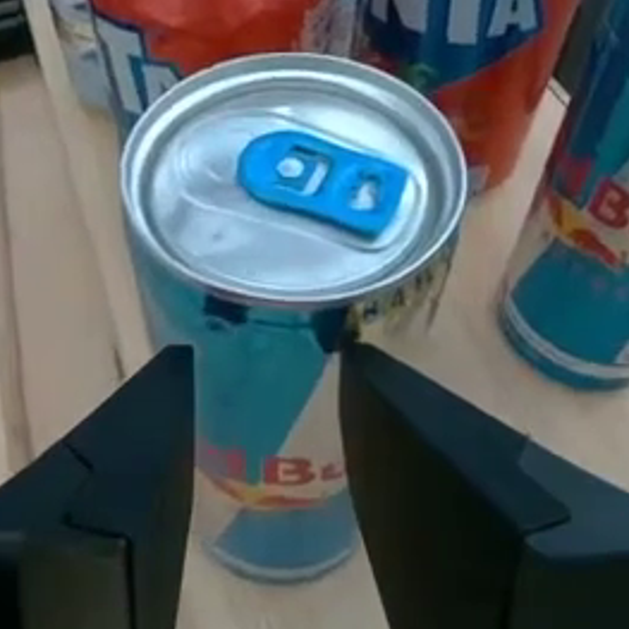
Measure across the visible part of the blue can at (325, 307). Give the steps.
Physical size: about 4.2 cm
Edge pixels: (165, 344), (443, 280)
Size in pixels = sqrt((443 - 165)^2 + (344 - 280)^2) = 285 px
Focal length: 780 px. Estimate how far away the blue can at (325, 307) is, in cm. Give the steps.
Distance from the camera = focal length * physical size / size in pixels = 780 * 4.2 / 285 = 11.5 cm
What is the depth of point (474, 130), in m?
0.247
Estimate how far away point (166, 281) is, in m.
0.109
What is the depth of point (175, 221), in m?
0.112
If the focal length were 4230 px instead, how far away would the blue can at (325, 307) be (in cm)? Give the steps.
Distance from the camera = focal length * physical size / size in pixels = 4230 * 4.2 / 285 = 62.3 cm
